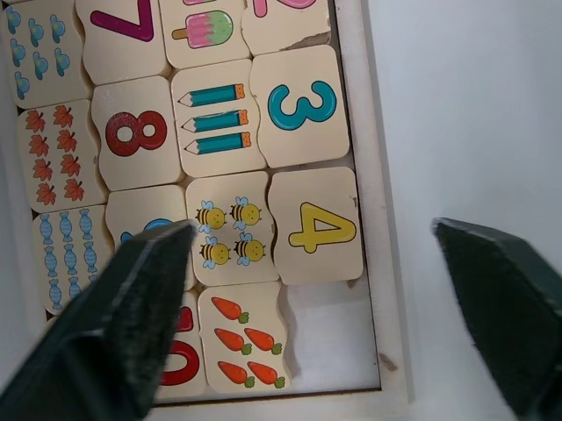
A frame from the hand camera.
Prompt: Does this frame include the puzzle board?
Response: Yes

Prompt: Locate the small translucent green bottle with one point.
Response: No small translucent green bottle in view

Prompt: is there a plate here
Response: No

